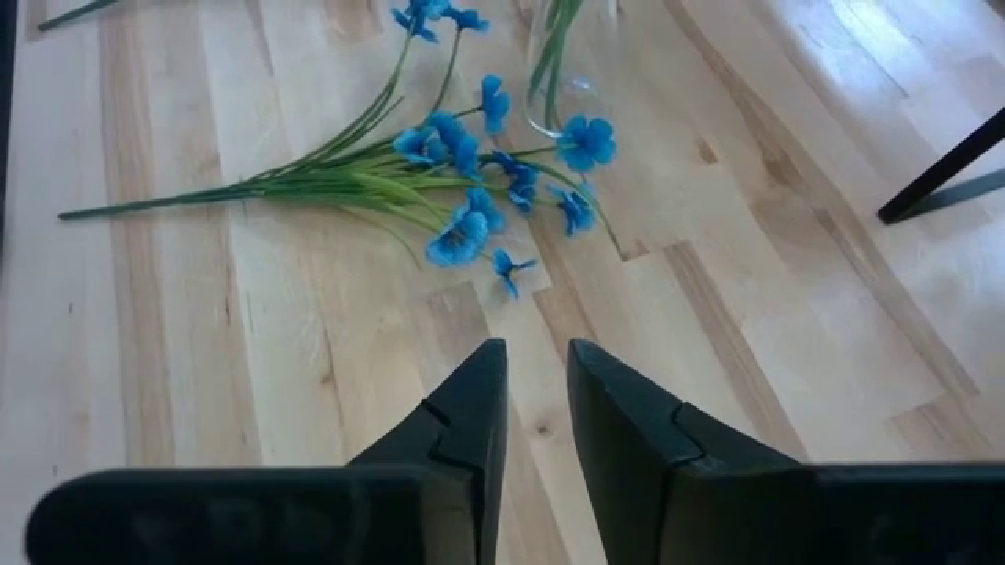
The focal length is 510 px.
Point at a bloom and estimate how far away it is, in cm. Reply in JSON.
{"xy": [588, 148], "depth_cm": 32.4}
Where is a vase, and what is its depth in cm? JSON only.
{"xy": [573, 29], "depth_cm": 28.8}
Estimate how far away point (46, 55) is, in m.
0.384
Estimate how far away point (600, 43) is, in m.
0.370
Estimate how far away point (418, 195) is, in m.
0.309
